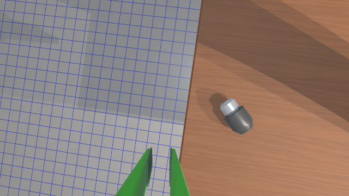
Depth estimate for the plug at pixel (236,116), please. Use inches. 8.2 inches, roughly.
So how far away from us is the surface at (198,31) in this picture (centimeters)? It's 23.9 centimeters away.
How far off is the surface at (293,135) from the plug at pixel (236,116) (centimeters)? Just about 7.2 centimeters.
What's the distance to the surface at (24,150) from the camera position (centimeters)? That's 95.0 centimeters.
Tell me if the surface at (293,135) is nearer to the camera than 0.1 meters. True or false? False.
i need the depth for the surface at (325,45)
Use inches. Roughly 8.9 inches from the viewpoint.
